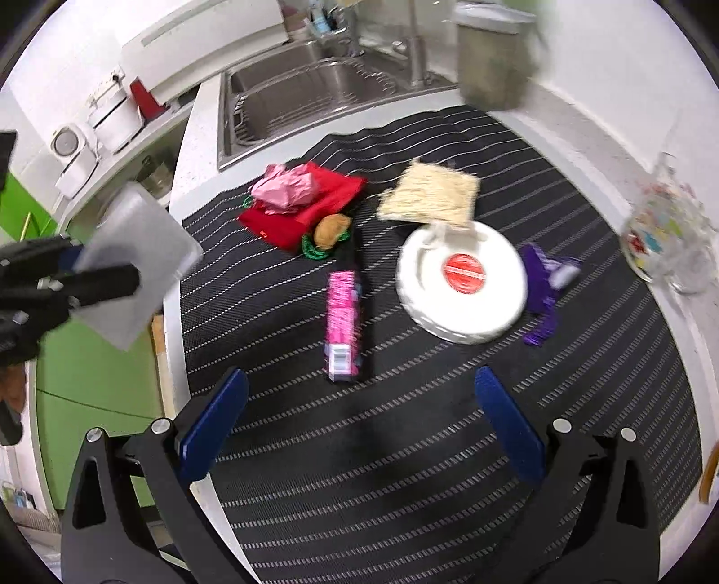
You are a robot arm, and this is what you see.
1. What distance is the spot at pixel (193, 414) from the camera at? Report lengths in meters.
~0.072 m
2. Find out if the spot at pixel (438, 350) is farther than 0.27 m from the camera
no
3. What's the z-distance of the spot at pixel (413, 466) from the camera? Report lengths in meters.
~0.153 m
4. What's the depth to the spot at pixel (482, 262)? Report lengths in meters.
~0.192 m
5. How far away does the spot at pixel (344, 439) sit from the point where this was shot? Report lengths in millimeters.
~168 mm
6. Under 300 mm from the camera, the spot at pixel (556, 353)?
yes
